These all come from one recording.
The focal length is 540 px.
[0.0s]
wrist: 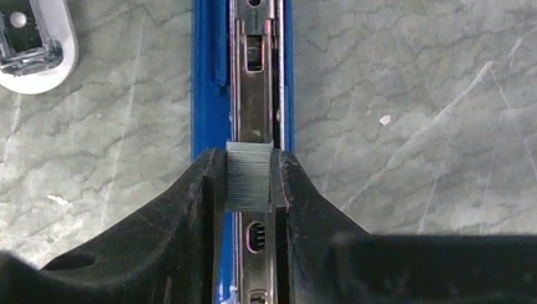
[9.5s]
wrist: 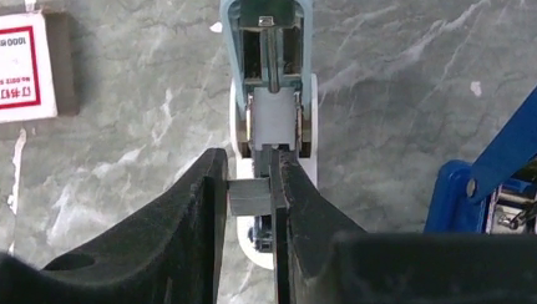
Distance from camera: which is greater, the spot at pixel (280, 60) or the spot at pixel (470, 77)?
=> the spot at pixel (470, 77)
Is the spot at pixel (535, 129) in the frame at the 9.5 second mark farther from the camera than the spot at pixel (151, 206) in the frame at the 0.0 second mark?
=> yes
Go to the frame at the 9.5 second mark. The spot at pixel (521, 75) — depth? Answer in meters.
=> ~0.185 meters
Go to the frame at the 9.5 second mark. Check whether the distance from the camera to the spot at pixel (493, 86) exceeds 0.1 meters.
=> yes
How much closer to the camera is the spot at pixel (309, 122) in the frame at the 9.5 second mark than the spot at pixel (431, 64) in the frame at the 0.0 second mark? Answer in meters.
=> 0.026 meters
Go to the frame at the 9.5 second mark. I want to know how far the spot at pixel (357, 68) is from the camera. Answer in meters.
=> ~0.189 meters
